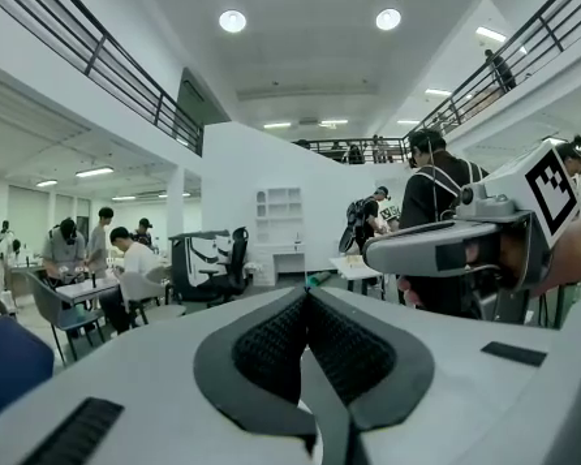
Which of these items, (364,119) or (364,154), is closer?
(364,154)

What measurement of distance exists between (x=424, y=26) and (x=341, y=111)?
5.219 meters

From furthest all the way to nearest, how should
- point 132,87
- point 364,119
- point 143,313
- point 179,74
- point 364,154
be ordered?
point 364,119
point 364,154
point 179,74
point 132,87
point 143,313

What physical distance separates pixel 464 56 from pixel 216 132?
8029 mm

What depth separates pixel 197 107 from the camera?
6.455 m

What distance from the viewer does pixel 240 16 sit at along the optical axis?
8.220 ft

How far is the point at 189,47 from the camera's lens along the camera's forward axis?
3.231 metres

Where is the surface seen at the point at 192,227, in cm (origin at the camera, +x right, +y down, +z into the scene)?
(-384.3, -10.6, 738.4)

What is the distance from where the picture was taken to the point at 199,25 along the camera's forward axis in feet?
9.875

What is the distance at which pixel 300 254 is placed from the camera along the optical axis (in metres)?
4.647

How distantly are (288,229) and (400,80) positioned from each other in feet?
22.827

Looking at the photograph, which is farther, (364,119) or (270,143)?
(364,119)

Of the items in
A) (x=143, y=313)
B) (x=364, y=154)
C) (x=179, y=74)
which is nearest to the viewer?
(x=143, y=313)

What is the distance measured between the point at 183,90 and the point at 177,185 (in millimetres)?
4501

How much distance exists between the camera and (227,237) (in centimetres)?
431.9

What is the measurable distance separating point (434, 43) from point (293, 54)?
4406 mm

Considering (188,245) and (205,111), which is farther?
(205,111)

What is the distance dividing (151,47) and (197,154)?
113.24 inches

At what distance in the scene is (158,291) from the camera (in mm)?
1866

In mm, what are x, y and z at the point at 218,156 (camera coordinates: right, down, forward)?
(-1921, -1910, 4724)

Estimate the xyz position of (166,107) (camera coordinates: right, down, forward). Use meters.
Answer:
(-2.682, -2.473, 3.218)

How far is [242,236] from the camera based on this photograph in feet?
8.984

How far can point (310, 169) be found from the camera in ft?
15.339
